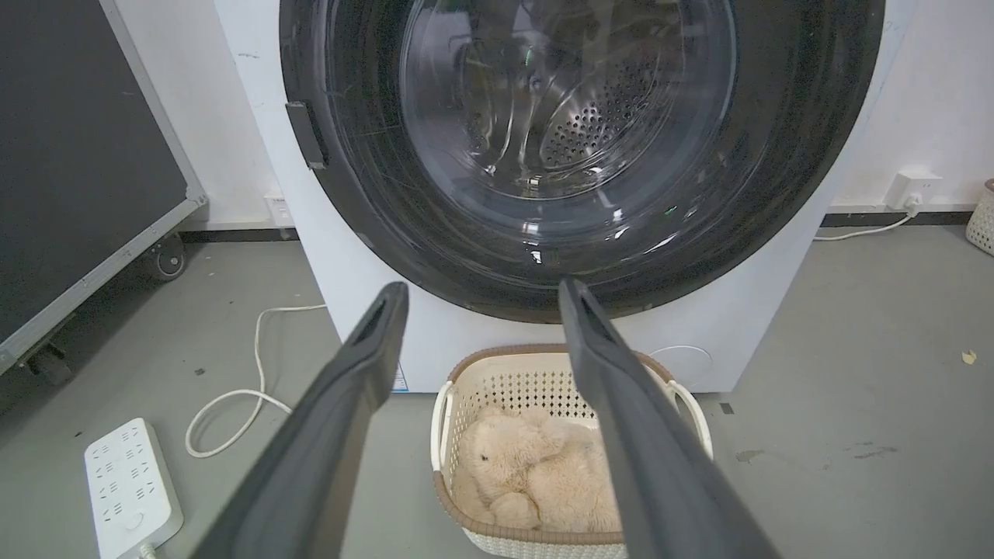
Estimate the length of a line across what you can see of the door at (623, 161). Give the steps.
True size ≈ 48.0 cm
Edge pixels: (307, 161), (833, 161)
Size in the image = 833 - 307 = 526 px
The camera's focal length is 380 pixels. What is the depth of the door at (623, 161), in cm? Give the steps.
Distance from the camera = focal length · true size / size in the image = 380 · 48.0 / 526 = 34.7 cm
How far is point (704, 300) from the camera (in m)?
0.487
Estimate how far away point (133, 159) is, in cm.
84.5
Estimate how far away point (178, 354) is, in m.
0.795
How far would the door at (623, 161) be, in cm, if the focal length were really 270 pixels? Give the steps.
Distance from the camera = focal length · true size / size in the image = 270 · 48.0 / 526 = 24.6 cm
